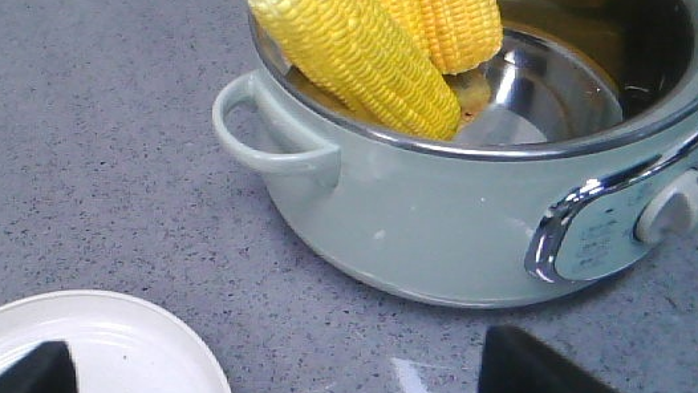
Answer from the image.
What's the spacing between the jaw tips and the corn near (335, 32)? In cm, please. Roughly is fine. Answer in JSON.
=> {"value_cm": 20}
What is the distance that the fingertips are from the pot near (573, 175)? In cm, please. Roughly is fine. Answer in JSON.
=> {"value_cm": 20}
